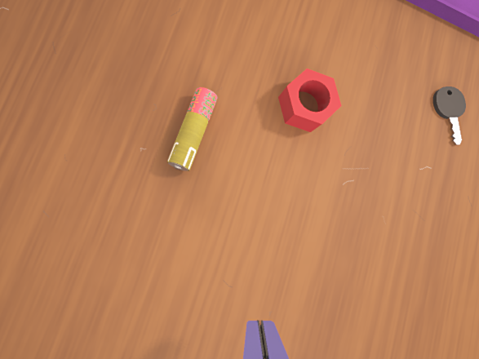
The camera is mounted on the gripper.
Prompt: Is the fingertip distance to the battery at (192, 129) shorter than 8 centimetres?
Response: no

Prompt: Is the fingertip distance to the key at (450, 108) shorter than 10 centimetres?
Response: no

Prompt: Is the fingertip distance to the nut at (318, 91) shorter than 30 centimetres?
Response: yes

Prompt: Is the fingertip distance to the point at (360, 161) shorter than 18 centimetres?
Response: yes

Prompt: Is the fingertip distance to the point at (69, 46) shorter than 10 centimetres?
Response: no

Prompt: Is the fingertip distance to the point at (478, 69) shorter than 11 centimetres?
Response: no

